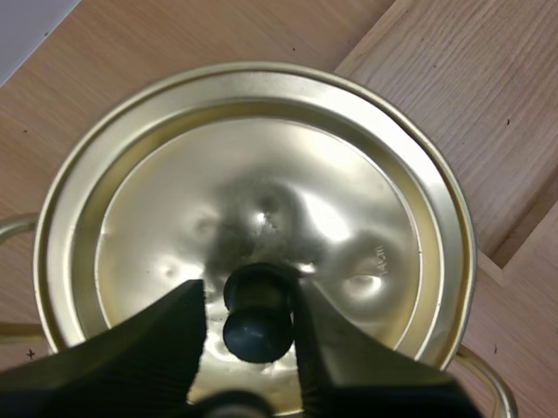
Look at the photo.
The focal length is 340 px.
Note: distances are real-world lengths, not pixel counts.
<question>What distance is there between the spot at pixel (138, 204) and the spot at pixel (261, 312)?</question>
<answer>0.062 m</answer>
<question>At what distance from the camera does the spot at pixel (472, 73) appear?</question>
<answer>0.215 m</answer>
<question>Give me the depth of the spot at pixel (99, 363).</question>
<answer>0.063 m</answer>
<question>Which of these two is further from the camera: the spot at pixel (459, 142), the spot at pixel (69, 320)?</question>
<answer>the spot at pixel (459, 142)</answer>
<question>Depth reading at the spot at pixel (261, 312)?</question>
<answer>0.105 m</answer>
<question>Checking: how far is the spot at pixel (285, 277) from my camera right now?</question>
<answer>0.125 m</answer>
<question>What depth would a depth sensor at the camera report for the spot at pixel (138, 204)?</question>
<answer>0.126 m</answer>
